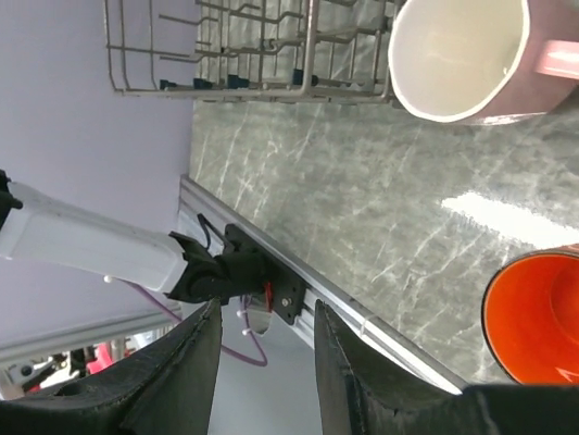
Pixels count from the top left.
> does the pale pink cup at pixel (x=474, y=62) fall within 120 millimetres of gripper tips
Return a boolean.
False
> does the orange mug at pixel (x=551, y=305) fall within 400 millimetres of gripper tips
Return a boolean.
True
